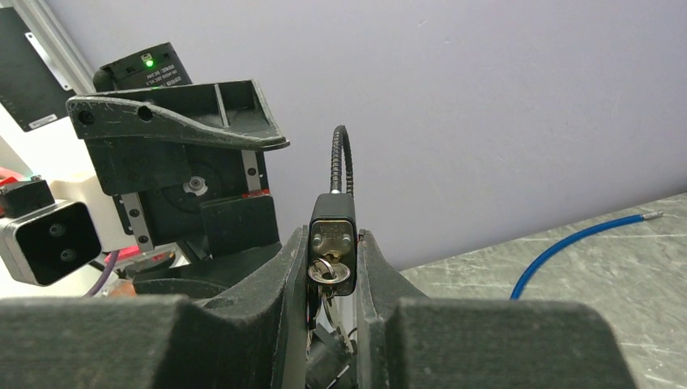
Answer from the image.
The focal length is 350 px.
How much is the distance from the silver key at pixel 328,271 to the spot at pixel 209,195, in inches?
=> 6.1
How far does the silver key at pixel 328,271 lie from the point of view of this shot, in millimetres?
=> 124
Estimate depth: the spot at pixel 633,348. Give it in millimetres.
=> 474
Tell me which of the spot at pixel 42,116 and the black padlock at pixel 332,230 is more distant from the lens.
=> spot at pixel 42,116
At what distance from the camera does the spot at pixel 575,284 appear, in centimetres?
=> 58.8
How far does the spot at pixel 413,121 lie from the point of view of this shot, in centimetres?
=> 64.2
